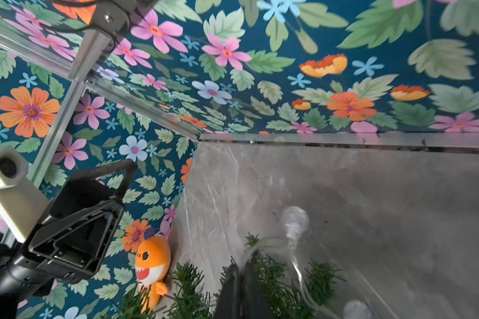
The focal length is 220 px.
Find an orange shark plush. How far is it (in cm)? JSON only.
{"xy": [152, 259], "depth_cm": 60.6}
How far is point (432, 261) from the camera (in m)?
0.284
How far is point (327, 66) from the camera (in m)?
0.270
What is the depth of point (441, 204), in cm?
29.5
